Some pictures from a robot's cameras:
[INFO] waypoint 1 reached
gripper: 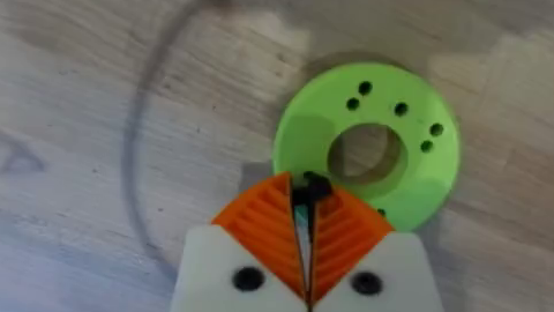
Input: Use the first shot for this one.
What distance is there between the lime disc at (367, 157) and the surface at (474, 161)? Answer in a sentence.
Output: The Euclidean distance from the lime disc at (367, 157) to the surface at (474, 161) measures 5.5 centimeters.
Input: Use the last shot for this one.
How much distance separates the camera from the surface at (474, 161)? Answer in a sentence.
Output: The camera is separated from the surface at (474, 161) by 21.3 centimeters.
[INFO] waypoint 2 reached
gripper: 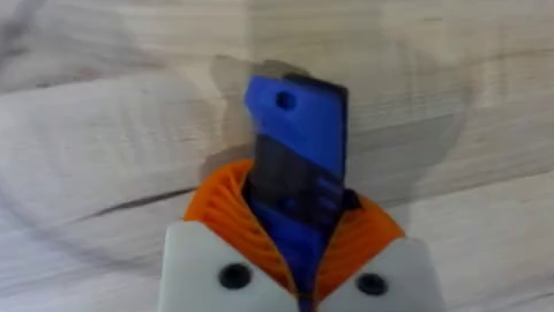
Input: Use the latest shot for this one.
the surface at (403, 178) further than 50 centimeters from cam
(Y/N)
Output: N
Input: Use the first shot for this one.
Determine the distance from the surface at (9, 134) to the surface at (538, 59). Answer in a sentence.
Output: The surface at (9, 134) and the surface at (538, 59) sit about 26.4 centimeters from each other.
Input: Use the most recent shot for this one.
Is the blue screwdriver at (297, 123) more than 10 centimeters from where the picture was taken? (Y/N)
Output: Y
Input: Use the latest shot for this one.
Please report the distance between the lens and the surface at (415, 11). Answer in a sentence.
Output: The surface at (415, 11) appears at a camera distance of 19.7 centimeters.
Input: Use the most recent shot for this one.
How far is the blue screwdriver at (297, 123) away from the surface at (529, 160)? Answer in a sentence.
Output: In the real scene, the blue screwdriver at (297, 123) and the surface at (529, 160) are separated by 15.1 centimeters, point to point.
